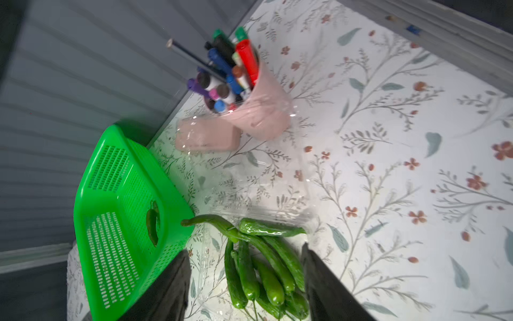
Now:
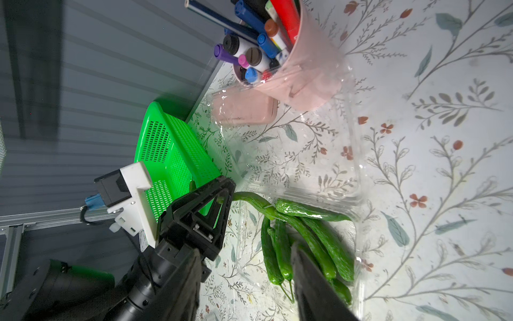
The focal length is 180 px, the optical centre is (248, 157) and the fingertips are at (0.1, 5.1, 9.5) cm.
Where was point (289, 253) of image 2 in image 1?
[253, 272]
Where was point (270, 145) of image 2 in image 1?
[234, 171]
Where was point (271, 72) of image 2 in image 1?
[236, 105]
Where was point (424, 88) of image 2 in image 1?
[347, 127]
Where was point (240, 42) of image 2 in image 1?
[211, 79]
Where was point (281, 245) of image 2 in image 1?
[245, 266]
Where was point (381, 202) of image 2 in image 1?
[326, 215]
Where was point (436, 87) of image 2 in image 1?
[354, 126]
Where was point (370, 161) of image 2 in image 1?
[316, 181]
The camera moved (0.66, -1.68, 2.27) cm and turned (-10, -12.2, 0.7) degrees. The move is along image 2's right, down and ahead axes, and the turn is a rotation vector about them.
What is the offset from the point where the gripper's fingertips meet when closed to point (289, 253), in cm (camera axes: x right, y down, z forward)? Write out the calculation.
Match in image 1: (253, 272)
Lens distortion: small
Without the rotation = (253, 272) rotated by (10, 12.2, -0.7) degrees = (291, 234)
Shift in y = 234 − 253 = -19 px
Pixels from centre = 234 − 157 = 77 px
Depth = (focal length × move down − pixels from centre × move ahead) ÷ shift = (180 × (-1.68) − 77 × 2.27) ÷ (-19) = (-302.4 − 174.79) ÷ (-19) = -477.19 ÷ (-19) = 25.1 cm
Right of the camera ≈ 5.7 cm
Down from the camera ≈ 12.5 cm
Offset = (right, down, depth) − fingertips = (5.7, 12.5, 25.1) − (0.1, 5.1, 9.5) = (5.6, 7.4, 15.6) cm
Between the fingers? no
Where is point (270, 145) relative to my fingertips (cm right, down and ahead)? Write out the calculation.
Match in image 1: (234, 171)
Lens distortion: small
Without the rotation = (234, 171) rotated by (10, 12.2, -0.7) degrees = (273, 139)
Shift in y = 139 − 145 = -6 px, too small to triangulate
Estimated depth ≈ 31.9 cm
Right of the camera = (x − centre x) × depth ÷ focal length = (270 − 248) × 31.9 ÷ 180 = 3.9 cm
Down from the camera = (y − centre y) × depth ÷ focal length = (145 − 157) × 31.9 ÷ 180 = -2.1 cm
Offset = (right, down, depth) − fingertips = (3.9, -2.1, 31.9) − (0.1, 5.1, 9.5) = (3.8, -7.2, 22.4) cm
Between the fingers? no
